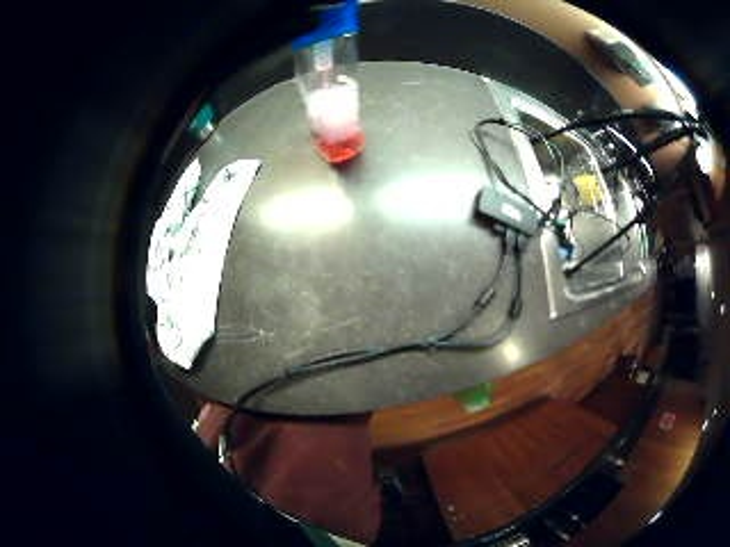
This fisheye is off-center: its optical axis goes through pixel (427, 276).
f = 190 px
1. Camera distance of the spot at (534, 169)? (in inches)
About 10.1 in
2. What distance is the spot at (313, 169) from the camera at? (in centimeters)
About 17.5 cm
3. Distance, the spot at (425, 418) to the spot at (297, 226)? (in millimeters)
About 1347 mm
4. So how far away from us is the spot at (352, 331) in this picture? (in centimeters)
About 17.2 cm
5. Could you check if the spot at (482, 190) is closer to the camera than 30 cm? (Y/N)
Y
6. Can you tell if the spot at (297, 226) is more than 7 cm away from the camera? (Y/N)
Y
